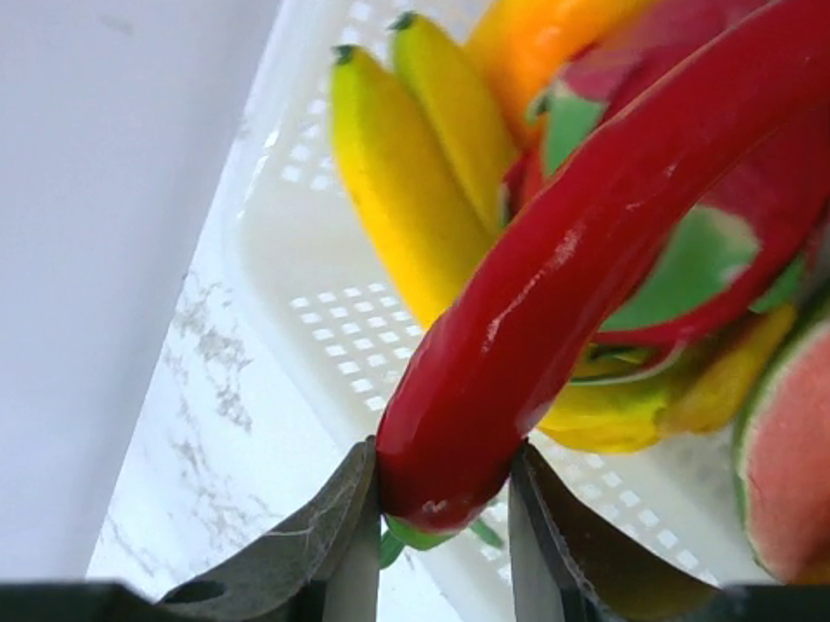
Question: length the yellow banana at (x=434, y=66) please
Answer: Approximately 0.063 m

